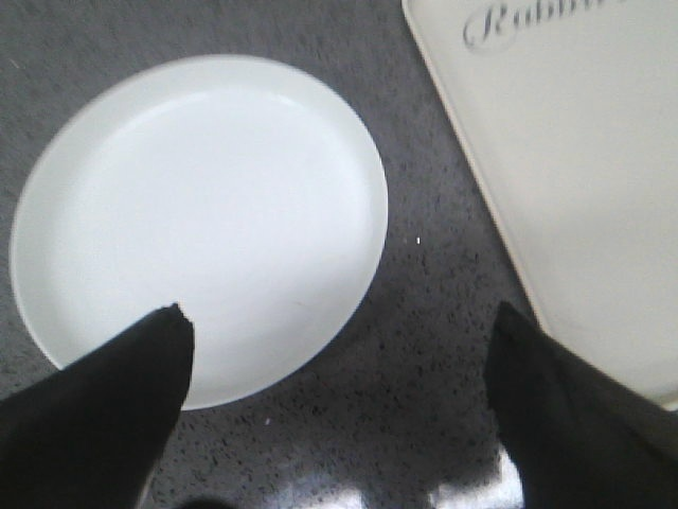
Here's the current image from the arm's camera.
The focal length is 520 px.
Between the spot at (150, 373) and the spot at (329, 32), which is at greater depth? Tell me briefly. Farther: the spot at (329, 32)
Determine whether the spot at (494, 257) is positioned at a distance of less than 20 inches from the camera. yes
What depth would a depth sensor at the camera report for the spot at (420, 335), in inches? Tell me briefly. Looks like 9.5 inches.
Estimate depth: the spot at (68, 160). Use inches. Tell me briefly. Roughly 11.1 inches.
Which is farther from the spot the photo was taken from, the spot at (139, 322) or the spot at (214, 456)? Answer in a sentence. The spot at (214, 456) is farther.
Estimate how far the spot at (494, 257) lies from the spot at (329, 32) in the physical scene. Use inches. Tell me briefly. Straight line: 6.5 inches.
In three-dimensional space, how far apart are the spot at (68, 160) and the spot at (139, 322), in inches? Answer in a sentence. That's roughly 8.7 inches.
